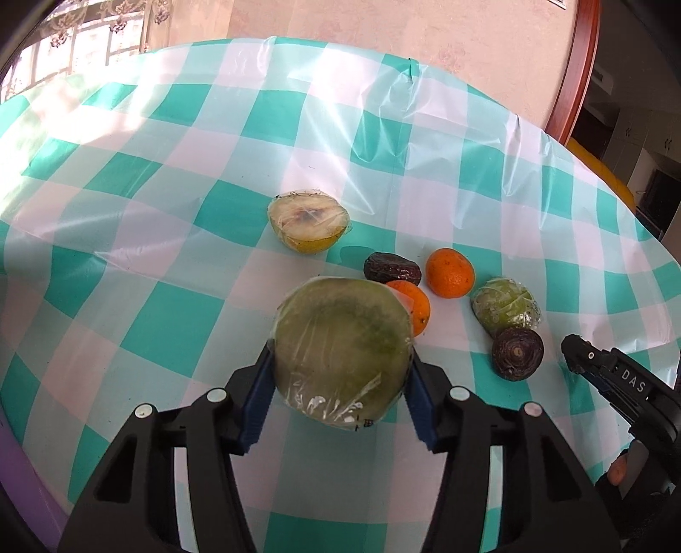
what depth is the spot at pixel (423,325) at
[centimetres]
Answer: It's roughly 14.8 centimetres from the lens.
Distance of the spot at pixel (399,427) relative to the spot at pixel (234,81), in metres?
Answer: The distance is about 0.331 metres.
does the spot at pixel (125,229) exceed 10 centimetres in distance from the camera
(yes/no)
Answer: Yes.
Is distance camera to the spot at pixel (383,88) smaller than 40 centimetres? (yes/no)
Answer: Yes.
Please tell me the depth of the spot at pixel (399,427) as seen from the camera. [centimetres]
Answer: 12.4 centimetres or so.
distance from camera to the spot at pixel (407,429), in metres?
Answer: I'd estimate 0.124 metres.
